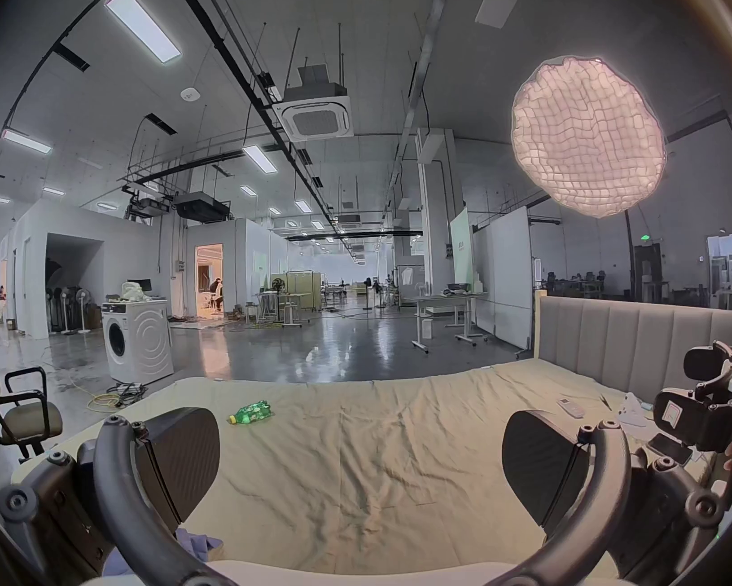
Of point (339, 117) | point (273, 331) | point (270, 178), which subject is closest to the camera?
point (339, 117)

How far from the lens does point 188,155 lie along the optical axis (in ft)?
17.678

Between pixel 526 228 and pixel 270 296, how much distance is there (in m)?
5.889

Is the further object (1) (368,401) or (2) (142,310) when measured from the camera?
(2) (142,310)

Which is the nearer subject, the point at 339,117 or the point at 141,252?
the point at 339,117

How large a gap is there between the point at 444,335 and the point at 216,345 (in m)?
3.936

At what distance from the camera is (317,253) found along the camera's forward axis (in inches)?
293.21

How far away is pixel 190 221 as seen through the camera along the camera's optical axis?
667.4 centimetres

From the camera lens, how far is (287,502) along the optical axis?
42.3 centimetres

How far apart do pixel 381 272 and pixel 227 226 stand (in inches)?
186.64

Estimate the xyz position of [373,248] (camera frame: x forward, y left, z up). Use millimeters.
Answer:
(7440, -213, 1306)

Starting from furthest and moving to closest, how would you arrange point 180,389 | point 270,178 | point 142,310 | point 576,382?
point 270,178
point 142,310
point 180,389
point 576,382

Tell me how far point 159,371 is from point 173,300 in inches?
203.24

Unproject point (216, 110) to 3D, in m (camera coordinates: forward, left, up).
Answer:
(4.118, 3.370, 4.096)

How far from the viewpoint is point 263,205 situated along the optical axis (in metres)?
7.387

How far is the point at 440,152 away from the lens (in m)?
6.047

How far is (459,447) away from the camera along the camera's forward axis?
2.009 ft

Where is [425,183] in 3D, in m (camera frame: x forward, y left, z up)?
(6.119, -1.553, 2.813)

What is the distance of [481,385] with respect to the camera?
1018 millimetres

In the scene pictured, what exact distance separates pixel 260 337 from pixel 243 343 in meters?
0.500

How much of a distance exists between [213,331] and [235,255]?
247.3cm

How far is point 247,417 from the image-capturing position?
0.774m
